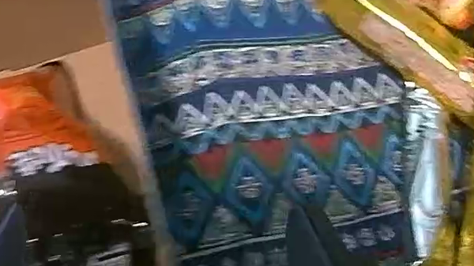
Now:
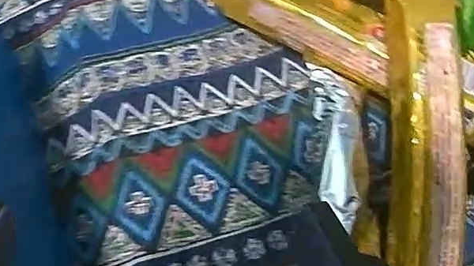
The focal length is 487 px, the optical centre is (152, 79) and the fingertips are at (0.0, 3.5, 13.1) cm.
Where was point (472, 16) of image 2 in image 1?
out of view
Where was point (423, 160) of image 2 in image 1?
out of view
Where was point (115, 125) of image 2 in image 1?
[230, 111]
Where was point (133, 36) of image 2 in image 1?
[246, 29]
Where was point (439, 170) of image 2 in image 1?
out of view
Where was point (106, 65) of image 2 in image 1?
[222, 52]
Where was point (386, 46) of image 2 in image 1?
out of view
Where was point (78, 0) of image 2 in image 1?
out of view
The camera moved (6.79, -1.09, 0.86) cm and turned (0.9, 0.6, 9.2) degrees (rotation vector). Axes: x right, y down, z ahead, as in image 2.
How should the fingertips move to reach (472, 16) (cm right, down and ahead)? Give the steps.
Match in image 1: out of view, so can't triangulate
Depth by eye ~ 24.6 cm
Right of the camera ~ 19.4 cm
Down from the camera ~ -3.8 cm
Offset = (right, down, depth) - fingertips = (19.4, -3.8, 24.6) - (0.0, 3.5, 13.1) = (19.4, -7.3, 11.5) cm
Between the fingers? no
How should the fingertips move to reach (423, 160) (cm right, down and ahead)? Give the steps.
Match in image 1: out of view, so can't triangulate
Depth by eye ~ 20.1 cm
Right of the camera ~ 12.7 cm
Down from the camera ~ 3.8 cm
Offset = (right, down, depth) - fingertips = (12.7, 3.8, 20.1) - (0.0, 3.5, 13.1) = (12.7, 0.3, 7.0) cm
Between the fingers? no
